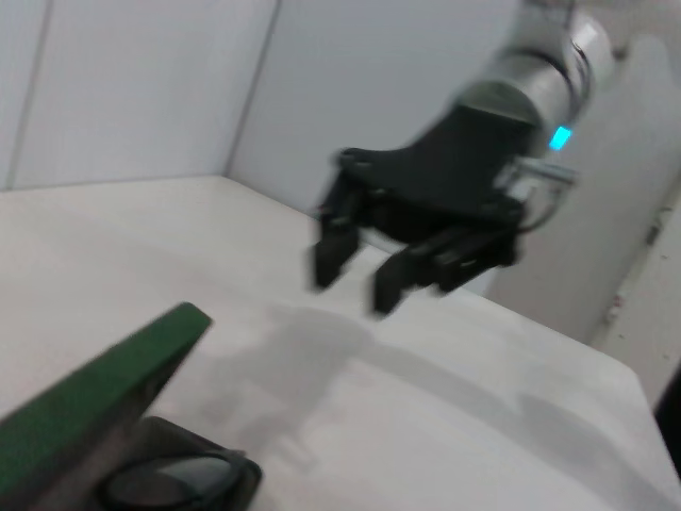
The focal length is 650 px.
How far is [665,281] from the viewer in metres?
1.706

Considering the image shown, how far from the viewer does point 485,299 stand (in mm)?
825

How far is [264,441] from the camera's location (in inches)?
14.36

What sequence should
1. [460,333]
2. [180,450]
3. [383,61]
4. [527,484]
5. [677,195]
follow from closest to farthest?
1. [180,450]
2. [527,484]
3. [460,333]
4. [383,61]
5. [677,195]

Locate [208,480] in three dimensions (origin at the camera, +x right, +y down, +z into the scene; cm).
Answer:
(-5.9, 10.4, 30.6)

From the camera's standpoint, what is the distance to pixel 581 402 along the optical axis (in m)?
0.606

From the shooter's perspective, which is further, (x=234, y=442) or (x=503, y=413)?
(x=503, y=413)

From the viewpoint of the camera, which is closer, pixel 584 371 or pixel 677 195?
pixel 584 371

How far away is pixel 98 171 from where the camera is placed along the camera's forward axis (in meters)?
0.650

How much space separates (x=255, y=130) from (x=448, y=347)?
43.7 cm

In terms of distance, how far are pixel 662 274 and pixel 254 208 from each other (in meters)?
1.318

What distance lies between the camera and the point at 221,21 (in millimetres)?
745

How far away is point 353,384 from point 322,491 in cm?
13.1

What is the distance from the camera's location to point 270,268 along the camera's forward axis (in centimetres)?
63.1

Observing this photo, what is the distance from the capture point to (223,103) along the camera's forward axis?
0.832 m

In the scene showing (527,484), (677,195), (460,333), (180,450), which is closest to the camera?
(180,450)

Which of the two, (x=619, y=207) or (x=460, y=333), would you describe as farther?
(x=619, y=207)

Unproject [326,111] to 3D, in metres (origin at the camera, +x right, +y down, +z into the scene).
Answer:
(-0.010, -0.194, 0.855)

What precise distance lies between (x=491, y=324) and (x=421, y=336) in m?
0.155

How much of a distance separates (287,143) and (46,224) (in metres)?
0.412

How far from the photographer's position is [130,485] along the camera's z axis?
286 millimetres

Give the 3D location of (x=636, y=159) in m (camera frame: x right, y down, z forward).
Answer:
(0.783, -0.256, 1.689)

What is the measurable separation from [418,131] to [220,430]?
554 mm
